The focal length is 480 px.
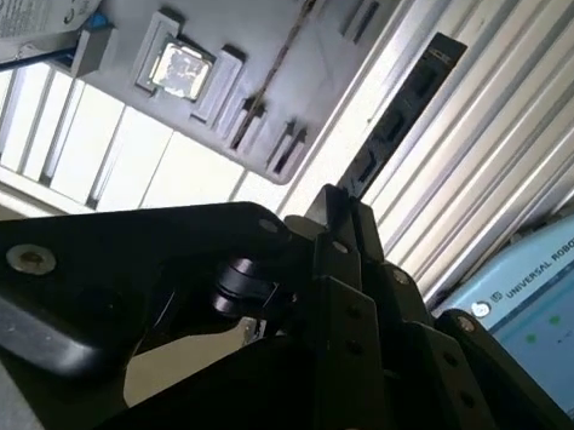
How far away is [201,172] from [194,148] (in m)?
0.021

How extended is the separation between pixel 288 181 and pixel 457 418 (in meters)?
0.322

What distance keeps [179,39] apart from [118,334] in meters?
0.304

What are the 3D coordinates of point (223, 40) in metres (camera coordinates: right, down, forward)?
(-0.043, -0.121, 0.341)

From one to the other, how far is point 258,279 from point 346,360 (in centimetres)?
3.5

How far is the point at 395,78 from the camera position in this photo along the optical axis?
35.0 cm

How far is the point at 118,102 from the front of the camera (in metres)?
0.373

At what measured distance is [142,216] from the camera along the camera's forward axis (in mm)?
97

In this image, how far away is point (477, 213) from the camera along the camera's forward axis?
1.289 ft

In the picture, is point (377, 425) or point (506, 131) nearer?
point (377, 425)

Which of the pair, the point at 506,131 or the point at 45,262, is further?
the point at 506,131

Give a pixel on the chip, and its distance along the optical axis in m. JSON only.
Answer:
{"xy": [181, 63], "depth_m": 0.340}

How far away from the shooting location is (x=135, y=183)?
403mm

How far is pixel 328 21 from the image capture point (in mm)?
330

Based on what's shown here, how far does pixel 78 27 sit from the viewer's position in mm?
313

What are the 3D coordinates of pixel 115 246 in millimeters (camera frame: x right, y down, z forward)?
(-30, 6, 85)

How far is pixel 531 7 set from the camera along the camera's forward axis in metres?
0.321

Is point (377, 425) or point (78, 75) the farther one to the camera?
point (78, 75)
